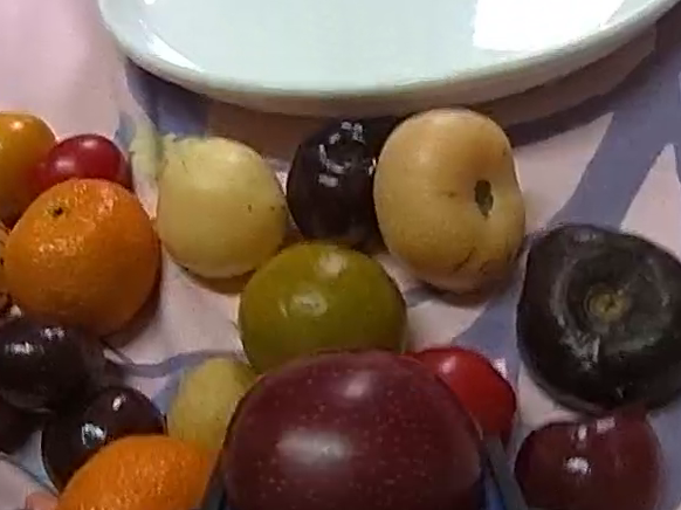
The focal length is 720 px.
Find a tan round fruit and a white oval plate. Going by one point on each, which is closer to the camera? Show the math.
Tan round fruit: pixel (449, 207), depth ≈ 17.2 cm
White oval plate: pixel (255, 1), depth ≈ 28.5 cm
Depths: 17.2 < 28.5
Closer: tan round fruit
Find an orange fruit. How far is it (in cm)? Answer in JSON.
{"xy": [80, 255], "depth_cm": 18.1}
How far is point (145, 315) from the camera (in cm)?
20.2
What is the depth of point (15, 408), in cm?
17.3
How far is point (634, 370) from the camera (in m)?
0.153
